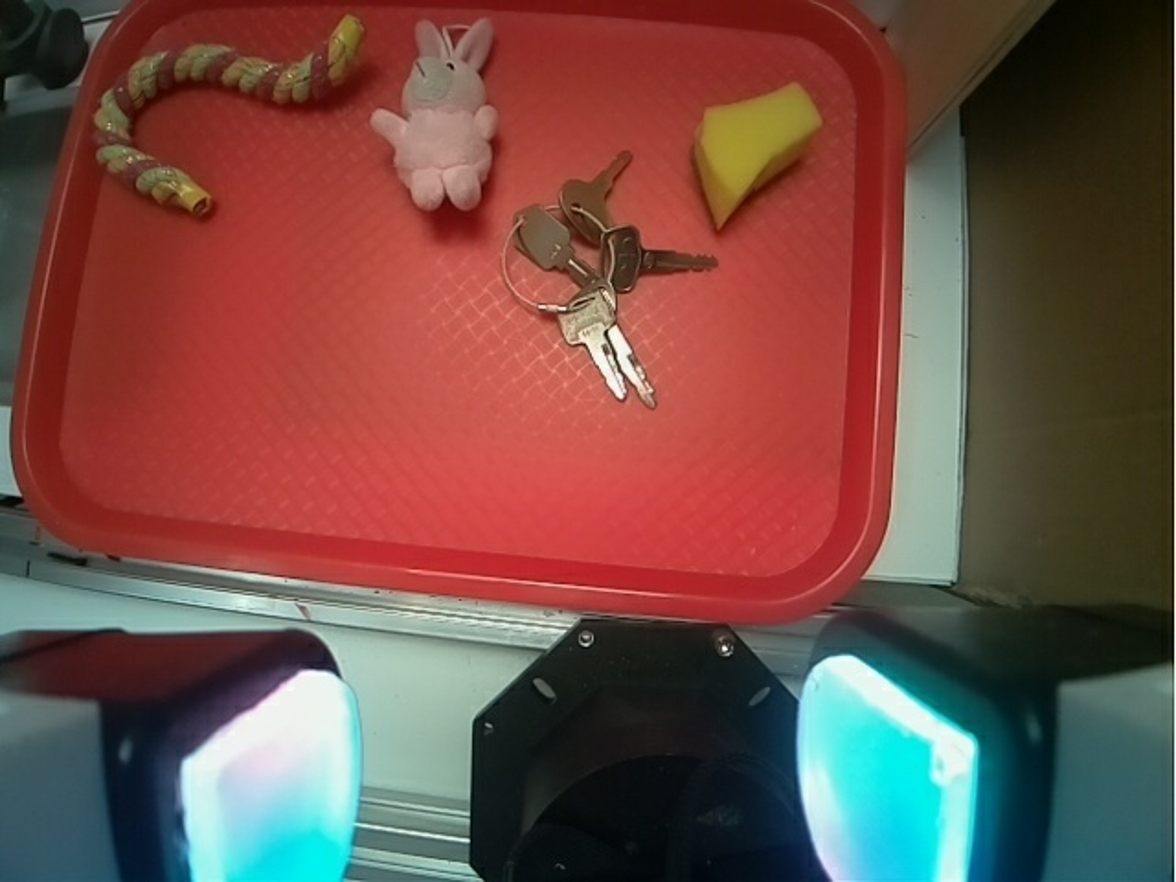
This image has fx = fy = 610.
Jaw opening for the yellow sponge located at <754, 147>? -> 40 millimeters
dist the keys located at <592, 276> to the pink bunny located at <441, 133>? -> 91 millimeters
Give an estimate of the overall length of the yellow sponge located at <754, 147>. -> 61 millimeters
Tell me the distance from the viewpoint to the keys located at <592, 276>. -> 280 millimeters
